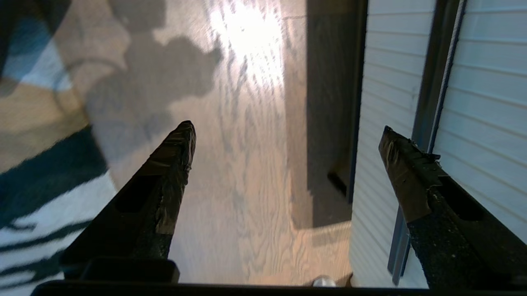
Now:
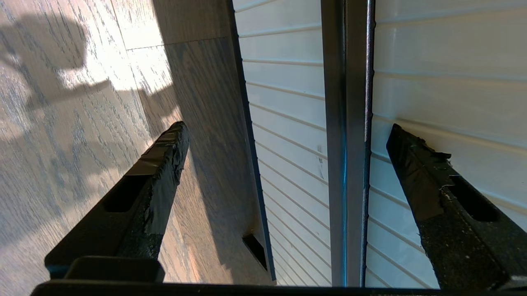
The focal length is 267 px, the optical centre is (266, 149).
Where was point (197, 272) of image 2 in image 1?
[290, 190]
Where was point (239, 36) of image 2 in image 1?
[370, 14]
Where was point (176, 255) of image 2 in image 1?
[279, 173]
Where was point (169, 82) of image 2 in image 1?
[304, 44]
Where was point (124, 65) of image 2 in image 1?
[279, 28]
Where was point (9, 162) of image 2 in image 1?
[206, 84]
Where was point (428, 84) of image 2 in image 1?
[488, 46]
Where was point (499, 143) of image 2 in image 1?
[516, 74]
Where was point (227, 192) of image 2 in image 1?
[324, 134]
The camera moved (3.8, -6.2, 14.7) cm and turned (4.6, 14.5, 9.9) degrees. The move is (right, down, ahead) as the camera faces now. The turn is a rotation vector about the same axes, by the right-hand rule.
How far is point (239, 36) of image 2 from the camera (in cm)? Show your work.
In image 1: (370, 14)
Lens distortion: small
With the camera's turn undone = (370, 14) rotated by (-4.6, -14.5, -9.9) degrees = (275, 37)
Disparity in x = 275 − 239 = 36 px
Pixels from centre = 275 − 266 = 9 px
Depth = (focal length × move right − pixels from centre × move ahead) ÷ disparity = (267 × 3.8 − 9 × 14.7) ÷ 36 = (1014.6 − 132.3) ÷ 36 = 882.3 ÷ 36 = 24.5 cm
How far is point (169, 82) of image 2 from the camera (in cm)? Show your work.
In image 1: (304, 44)
Lens distortion: small
With the camera's turn undone = (304, 44) rotated by (-4.6, -14.5, -9.9) degrees = (220, 69)
Disparity in x = 220 − 169 = 51 px
Pixels from centre = 220 − 266 = -46 px
Depth = (focal length × move right − pixels from centre × move ahead) ÷ disparity = (267 × 3.8 − (-46) × 14.7) ÷ 51 = (1014.6 − (-676.2)) ÷ 51 = 1690.8 ÷ 51 = 33.2 cm
